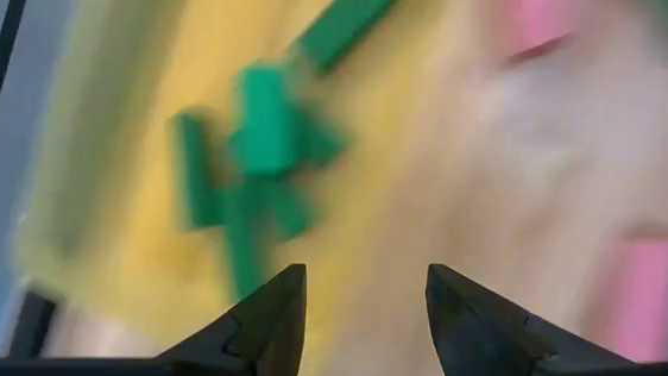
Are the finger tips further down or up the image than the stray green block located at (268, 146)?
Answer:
Down
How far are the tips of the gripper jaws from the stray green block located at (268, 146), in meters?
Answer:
Approximately 0.13 m
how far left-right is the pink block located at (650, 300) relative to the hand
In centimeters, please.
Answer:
Right by 15 cm
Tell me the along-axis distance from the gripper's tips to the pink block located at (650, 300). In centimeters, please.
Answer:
Approximately 7 cm
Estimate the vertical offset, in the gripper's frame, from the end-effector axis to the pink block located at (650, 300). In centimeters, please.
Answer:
Down by 5 cm
